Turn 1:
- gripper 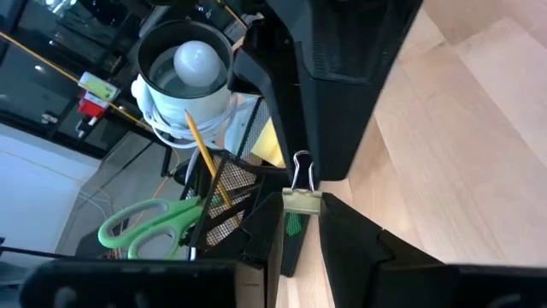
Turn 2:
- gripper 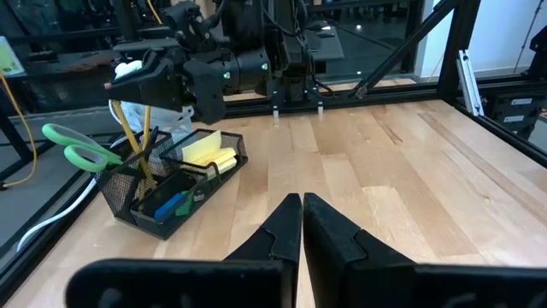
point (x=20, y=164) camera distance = 88.8 inches
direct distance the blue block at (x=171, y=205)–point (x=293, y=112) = 15.5 inches
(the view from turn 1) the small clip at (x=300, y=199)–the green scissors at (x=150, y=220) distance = 8.7 inches
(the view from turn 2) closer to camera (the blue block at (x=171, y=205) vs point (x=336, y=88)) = The blue block at (x=171, y=205)
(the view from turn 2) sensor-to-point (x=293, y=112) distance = 26.5 inches
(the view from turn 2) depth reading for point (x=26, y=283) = 12.6 inches
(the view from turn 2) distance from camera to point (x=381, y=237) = 13.0 inches
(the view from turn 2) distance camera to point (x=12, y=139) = 88.2 inches
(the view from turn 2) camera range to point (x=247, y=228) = 14.4 inches
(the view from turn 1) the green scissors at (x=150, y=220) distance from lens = 10.8 inches
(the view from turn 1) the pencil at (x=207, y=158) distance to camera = 12.1 inches
